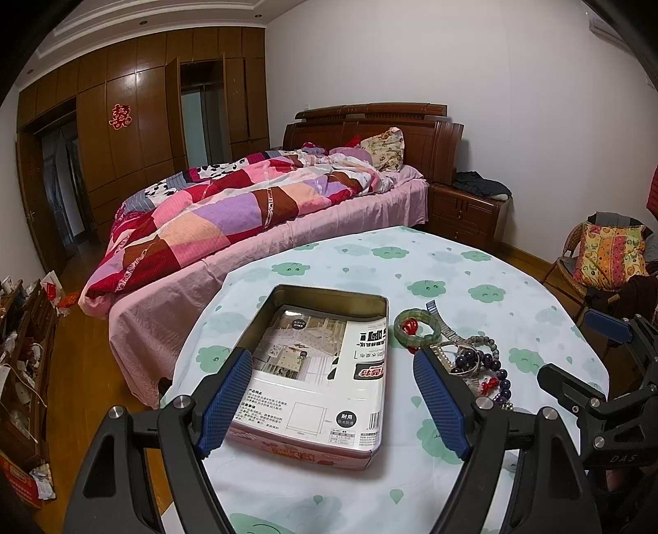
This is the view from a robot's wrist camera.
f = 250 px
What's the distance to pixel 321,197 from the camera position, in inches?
Around 45.9 in.
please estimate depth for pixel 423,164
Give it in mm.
I'd say 1605 mm.
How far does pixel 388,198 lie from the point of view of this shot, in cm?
About 134.9 cm from the camera.
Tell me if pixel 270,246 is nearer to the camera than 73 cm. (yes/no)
No.
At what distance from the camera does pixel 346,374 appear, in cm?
Around 26.1 cm.
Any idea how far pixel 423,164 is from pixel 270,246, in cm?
Approximately 134.0 cm.
